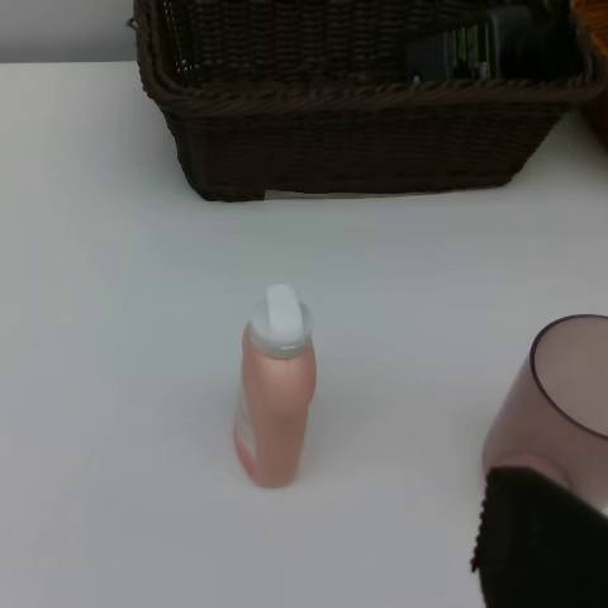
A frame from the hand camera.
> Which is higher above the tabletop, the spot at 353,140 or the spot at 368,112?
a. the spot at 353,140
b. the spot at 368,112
b
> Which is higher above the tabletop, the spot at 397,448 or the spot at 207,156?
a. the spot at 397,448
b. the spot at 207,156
b
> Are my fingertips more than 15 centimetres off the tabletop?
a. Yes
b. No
a
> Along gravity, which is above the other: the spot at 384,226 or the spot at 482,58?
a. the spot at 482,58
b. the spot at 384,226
a
